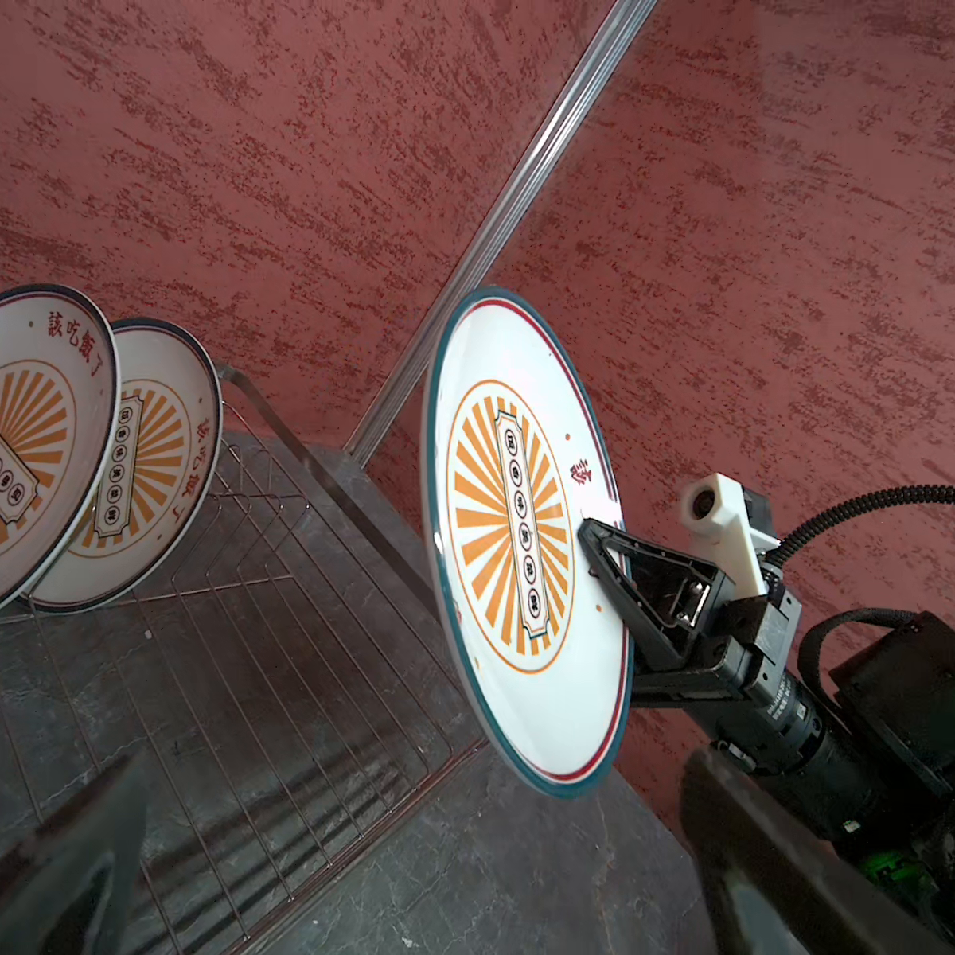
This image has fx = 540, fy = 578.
In the photo, is the outer sunburst plate at pixel (14, 383) right or left of the dish rack at pixel (263, 668)? -> left
Does a forward move of 40 cm leave the gripper's fingertips short of the dish rack at pixel (263, 668)? True or false? -> false
In the image, to move the outer sunburst plate at pixel (14, 383) to the dish rack at pixel (263, 668), is the direction down or up? -> down
